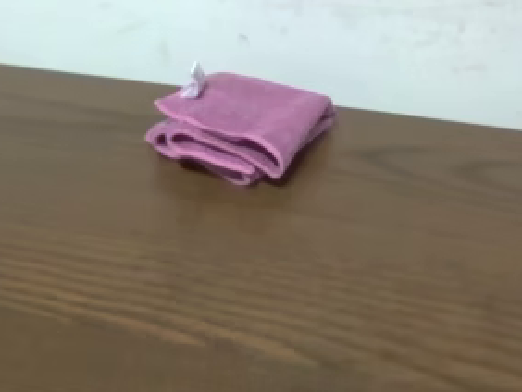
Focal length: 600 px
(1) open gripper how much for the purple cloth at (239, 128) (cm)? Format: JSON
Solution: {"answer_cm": 11.7}
